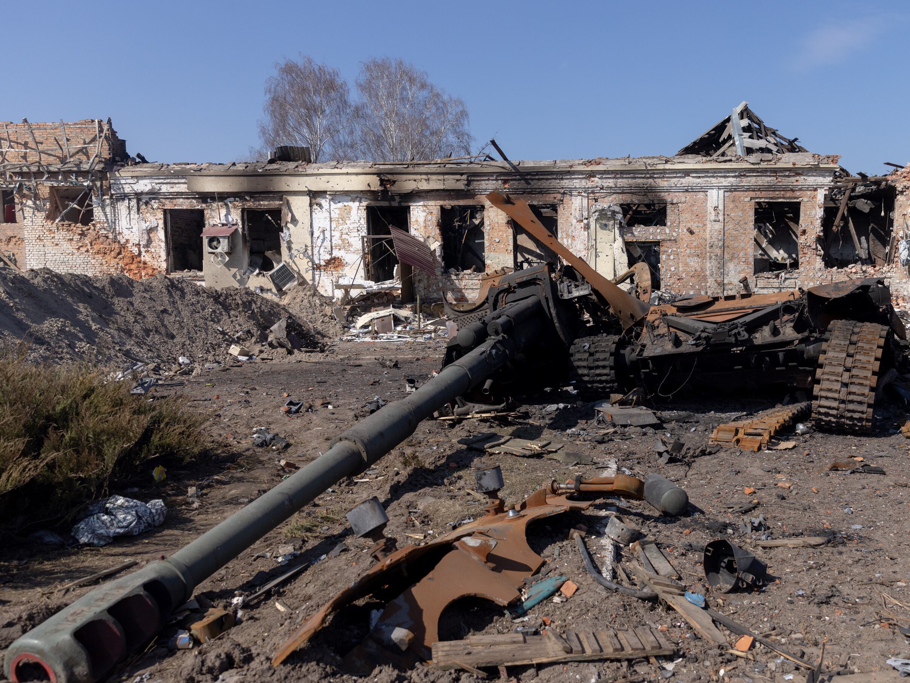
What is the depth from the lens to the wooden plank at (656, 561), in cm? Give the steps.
Edge pixels: (643, 540), (670, 576)
Physical size parallel to the image plane ~ 27.7 cm
Size in pixels = sqrt((670 - 643)**2 + (576 - 540)**2) = 45 px
Focal length ~ 690 px
Depth = focal length * physical size / size in pixels = 690 * 27.7 / 45 = 424.7 cm
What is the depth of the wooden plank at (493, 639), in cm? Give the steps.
Edge pixels: (468, 641), (525, 638)
Physical size parallel to the image plane ~ 27.6 cm
Size in pixels = sqrt((525 - 468)**2 + (641 - 638)**2) = 57 px
Depth = focal length * physical size / size in pixels = 690 * 27.6 / 57 = 334.1 cm
